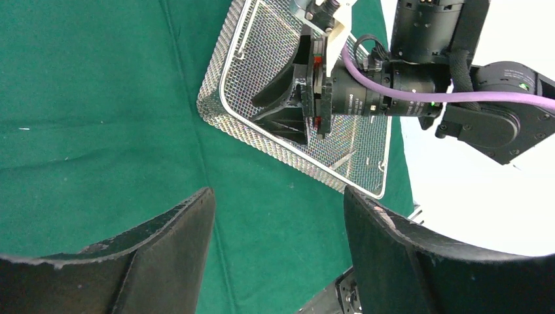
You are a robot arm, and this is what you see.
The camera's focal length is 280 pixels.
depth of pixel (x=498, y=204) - 64.2cm.
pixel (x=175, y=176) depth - 31.6cm.
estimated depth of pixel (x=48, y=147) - 24.3cm.
